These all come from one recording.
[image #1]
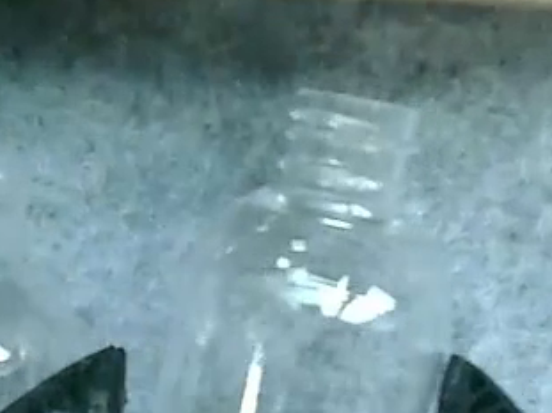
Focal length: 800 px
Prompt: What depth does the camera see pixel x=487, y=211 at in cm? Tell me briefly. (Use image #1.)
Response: Depth: 14.6 cm.

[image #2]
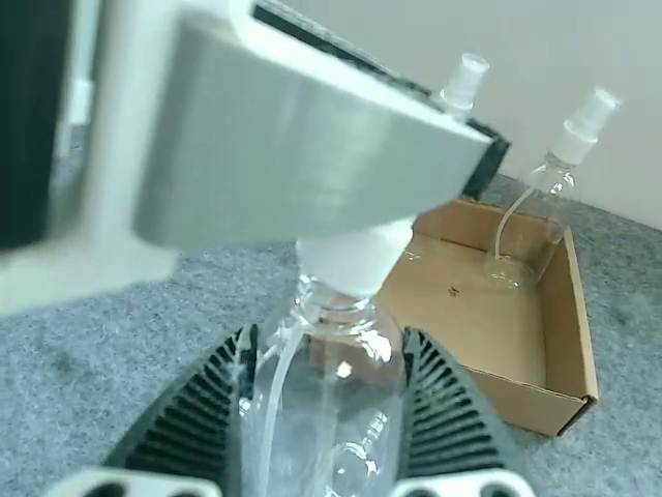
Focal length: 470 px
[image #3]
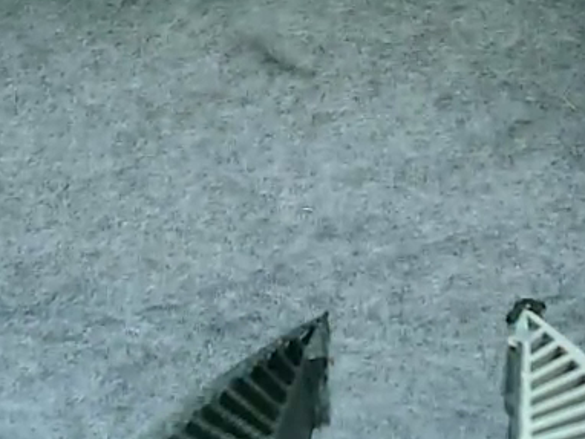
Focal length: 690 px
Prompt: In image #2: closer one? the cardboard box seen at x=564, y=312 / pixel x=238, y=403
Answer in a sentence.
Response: Pixel x=238, y=403 is nearer the lens.

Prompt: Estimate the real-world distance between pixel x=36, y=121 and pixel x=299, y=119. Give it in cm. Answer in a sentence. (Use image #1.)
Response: It's about 4.6 cm.

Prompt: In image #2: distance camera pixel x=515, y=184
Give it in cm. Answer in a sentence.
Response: The depth is 45.7 cm.

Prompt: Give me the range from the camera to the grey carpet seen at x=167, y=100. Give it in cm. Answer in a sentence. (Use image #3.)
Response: The depth is 26.3 cm.

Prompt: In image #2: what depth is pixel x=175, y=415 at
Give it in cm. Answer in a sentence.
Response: It's 8.8 cm away.

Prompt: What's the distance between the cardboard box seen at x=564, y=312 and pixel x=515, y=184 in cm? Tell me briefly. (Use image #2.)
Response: Somewhere around 19.6 cm.

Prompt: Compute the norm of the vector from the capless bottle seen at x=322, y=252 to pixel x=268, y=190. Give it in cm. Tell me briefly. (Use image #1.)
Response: Just about 1.5 cm.

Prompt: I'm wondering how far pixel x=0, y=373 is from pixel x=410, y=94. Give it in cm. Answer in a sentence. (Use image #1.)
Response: That's roughly 8.9 cm.

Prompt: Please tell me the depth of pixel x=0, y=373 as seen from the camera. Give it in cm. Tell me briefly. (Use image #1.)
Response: Looks like 14.4 cm.

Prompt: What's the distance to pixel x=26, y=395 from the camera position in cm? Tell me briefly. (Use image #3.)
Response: Looks like 21.5 cm.

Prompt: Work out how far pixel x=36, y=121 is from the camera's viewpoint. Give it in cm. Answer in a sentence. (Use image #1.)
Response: I'd say 13.6 cm.

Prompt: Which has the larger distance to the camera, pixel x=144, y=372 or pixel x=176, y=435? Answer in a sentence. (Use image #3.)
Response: It's pixel x=144, y=372.

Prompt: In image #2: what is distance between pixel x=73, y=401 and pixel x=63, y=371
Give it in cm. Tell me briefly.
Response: 2.2 cm or so.

